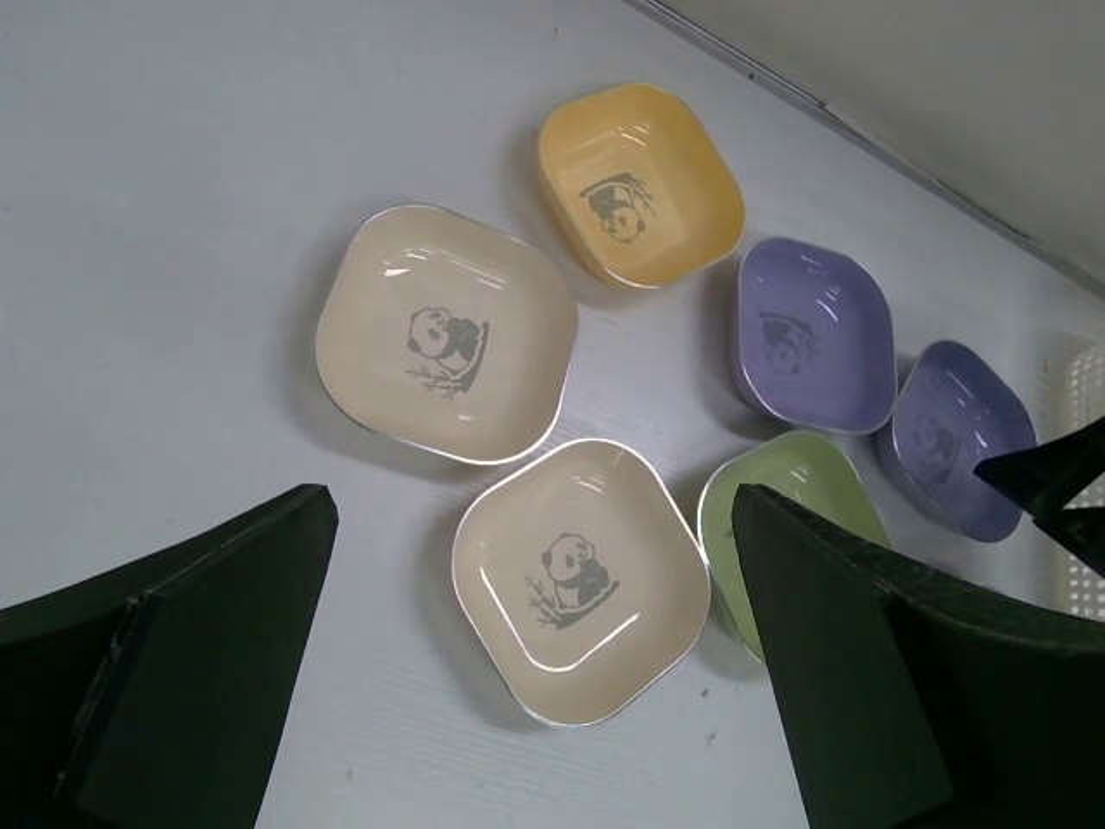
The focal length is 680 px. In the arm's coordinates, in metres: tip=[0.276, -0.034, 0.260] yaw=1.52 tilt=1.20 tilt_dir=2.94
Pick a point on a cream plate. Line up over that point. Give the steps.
Cream plate: pixel (580, 579)
Where the gripper would land: (383, 569)
Gap right in the image ≈ 0.117 m
Gap up in the image ≈ -0.003 m
Image right, in the arm's axes = (cos(yaw), sin(yaw)) = (cos(1.52), sin(1.52)) = (0.051, 0.999)
Image up, in the arm's axes = (-sin(yaw), cos(yaw)) = (-0.999, 0.051)
Move = gap right × image right + gap up × image up = 0.117 × (0.051, 0.999) + (-0.003) × (-0.999, 0.051) = (0.009, 0.117) m
Goal = tip + move = (0.276, -0.034) + (0.009, 0.117) = (0.285, 0.083) m
Distance to move = √(0.009² + 0.117²) = 0.117 m
Lined up already (within 0.02 m)? 0.117 ≥ 0.02, so no
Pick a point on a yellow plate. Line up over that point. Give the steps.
Yellow plate: pixel (643, 190)
Where the gripper would land: (383, 569)
Gap right in the image ≈ 0.166 m
Gap up in the image ≈ 0.276 m
Image right, in the arm's axes = (cos(yaw), sin(yaw)) = (cos(1.52), sin(1.52)) = (0.051, 0.999)
Image up, in the arm's axes = (-sin(yaw), cos(yaw)) = (-0.999, 0.051)
Move = gap right × image right + gap up × image up = 0.166 × (0.051, 0.999) + 0.276 × (-0.999, 0.051) = (-0.267, 0.180) m
Goal = tip + move = (0.276, -0.034) + (-0.267, 0.180) = (0.009, 0.146) m
Distance to move = √((-0.267)² + 0.180²) = 0.322 m
Lined up already (within 0.02 m)? 0.322 ≥ 0.02, so no
